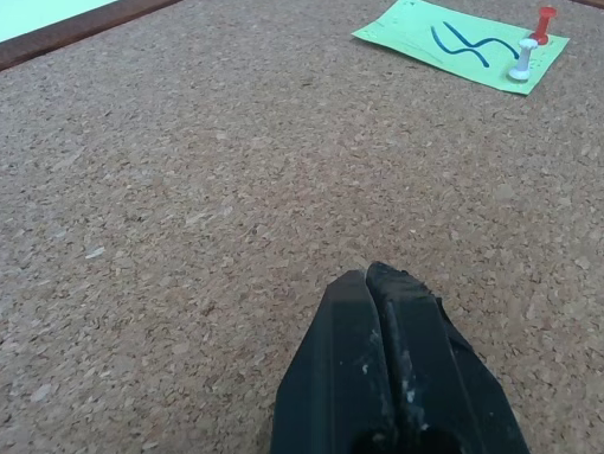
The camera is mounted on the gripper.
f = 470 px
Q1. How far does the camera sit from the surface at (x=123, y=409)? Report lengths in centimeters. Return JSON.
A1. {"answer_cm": 8.9}

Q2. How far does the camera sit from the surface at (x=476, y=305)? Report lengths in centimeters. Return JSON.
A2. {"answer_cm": 10.1}

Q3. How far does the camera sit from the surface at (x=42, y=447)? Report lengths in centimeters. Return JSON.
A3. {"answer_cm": 8.5}

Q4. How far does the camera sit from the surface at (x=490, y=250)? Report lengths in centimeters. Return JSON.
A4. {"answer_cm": 11.1}

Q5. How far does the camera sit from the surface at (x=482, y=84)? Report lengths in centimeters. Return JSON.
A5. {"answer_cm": 16.2}

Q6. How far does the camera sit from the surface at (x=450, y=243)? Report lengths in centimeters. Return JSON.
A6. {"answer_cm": 11.3}

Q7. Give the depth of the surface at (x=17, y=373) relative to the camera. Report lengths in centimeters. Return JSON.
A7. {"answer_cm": 9.5}

